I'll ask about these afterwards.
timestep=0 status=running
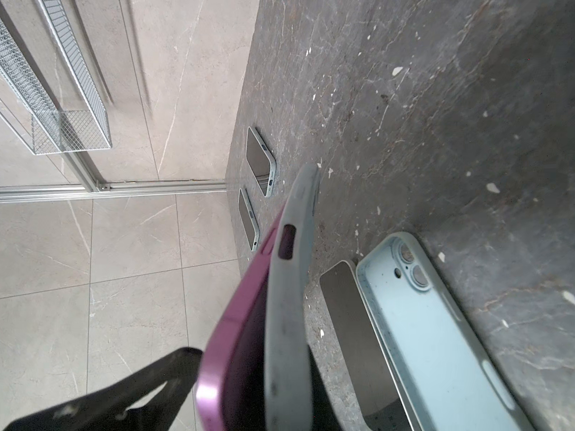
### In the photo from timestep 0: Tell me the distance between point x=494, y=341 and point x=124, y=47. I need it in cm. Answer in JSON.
{"value_cm": 65.8}

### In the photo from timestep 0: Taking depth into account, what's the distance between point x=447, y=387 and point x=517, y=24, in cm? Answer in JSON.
{"value_cm": 20.1}

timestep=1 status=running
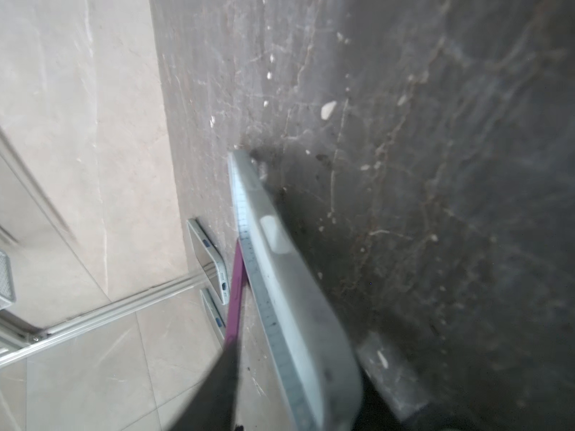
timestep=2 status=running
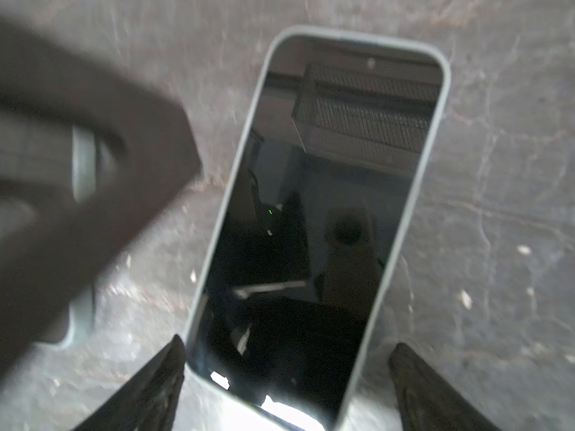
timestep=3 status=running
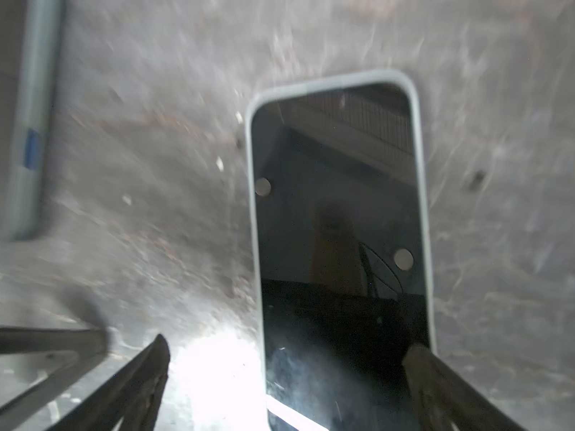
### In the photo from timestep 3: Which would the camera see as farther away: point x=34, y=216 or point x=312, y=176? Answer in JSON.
{"value": "point x=34, y=216"}

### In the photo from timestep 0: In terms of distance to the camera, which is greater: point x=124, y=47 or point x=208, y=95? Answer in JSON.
{"value": "point x=208, y=95"}

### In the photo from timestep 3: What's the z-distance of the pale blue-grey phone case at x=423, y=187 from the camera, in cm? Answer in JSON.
{"value_cm": 11.0}

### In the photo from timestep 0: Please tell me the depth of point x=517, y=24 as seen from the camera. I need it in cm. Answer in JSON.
{"value_cm": 11.8}

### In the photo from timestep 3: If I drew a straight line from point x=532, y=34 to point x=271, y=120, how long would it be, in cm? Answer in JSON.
{"value_cm": 11.9}

